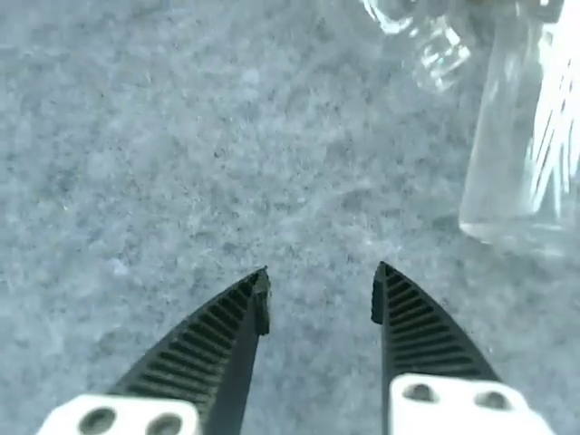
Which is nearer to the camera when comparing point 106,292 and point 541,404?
point 541,404

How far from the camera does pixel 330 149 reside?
14.2cm

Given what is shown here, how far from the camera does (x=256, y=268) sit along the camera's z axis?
0.142m

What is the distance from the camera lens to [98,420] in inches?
2.85

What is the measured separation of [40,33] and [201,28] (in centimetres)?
7.1

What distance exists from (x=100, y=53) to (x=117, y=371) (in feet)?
0.399

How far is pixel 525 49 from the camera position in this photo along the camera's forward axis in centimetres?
13.5

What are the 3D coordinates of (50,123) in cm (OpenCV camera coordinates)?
(-9.5, -3.7, 16.3)

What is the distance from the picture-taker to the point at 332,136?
0.143 meters

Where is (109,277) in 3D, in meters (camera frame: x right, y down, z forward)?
(-0.066, 0.022, 0.150)

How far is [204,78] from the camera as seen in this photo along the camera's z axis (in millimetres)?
154

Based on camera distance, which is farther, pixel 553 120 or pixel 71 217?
pixel 71 217

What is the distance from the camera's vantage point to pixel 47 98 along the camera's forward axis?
0.165 m

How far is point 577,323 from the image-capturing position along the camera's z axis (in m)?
0.123

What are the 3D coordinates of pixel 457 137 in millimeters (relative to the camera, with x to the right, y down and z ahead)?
(55, -27, 135)

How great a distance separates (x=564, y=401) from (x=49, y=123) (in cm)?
20.4

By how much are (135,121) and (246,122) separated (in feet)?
0.143

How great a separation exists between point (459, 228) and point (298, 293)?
0.186 ft

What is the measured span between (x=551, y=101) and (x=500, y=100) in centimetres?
1.5

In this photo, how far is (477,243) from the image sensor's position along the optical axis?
130 millimetres

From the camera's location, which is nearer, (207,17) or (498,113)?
(498,113)
